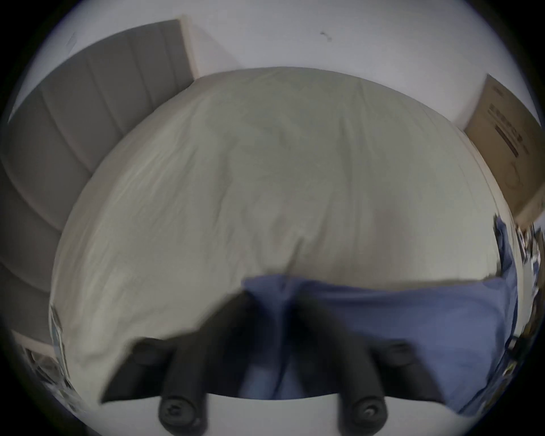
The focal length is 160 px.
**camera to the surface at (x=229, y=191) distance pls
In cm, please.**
Somewhere near 15.6 centimetres.

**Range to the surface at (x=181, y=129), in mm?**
235 millimetres, roughly.

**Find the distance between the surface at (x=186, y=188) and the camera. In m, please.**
I'd say 0.162 metres.

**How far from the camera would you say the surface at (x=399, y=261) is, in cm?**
I'd estimate 11.4 centimetres.

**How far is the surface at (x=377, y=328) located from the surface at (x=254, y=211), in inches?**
It comes to 5.8 inches.

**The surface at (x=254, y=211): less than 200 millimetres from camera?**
Yes

